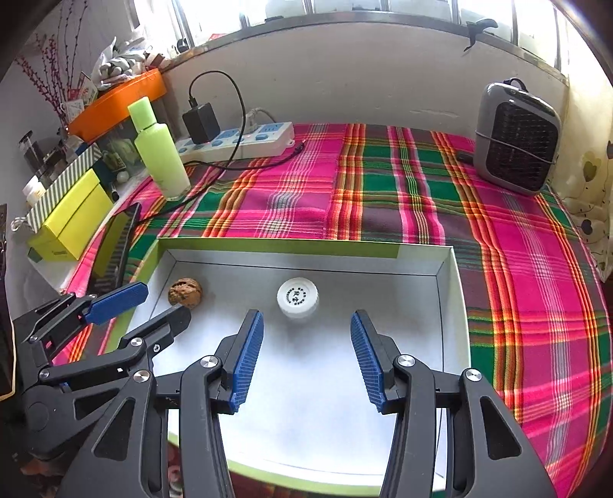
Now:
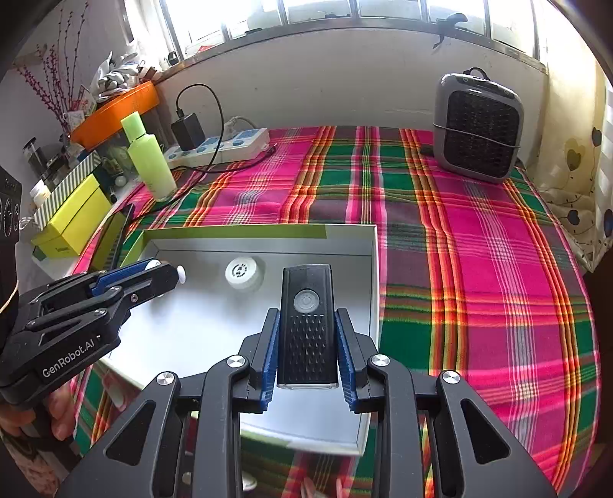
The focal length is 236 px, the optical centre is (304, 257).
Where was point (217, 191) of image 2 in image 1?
[243, 192]
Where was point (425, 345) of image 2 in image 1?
[489, 367]
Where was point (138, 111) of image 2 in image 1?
[148, 98]
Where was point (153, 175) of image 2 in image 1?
[163, 170]
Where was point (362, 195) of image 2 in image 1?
[412, 205]
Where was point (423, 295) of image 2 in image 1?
[486, 317]
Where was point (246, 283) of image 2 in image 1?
[306, 312]
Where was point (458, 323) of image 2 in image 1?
[516, 344]
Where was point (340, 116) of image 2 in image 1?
[365, 113]
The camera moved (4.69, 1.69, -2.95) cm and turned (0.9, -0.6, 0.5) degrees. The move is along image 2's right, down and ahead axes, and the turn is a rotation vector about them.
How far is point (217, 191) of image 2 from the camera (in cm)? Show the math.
In image 1: (243, 192)
Lens distortion: too large to triangulate
Depth ≈ 29.2 cm
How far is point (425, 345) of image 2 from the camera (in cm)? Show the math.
In image 1: (489, 367)
Lens distortion: too large to triangulate
Depth ≈ 13.7 cm
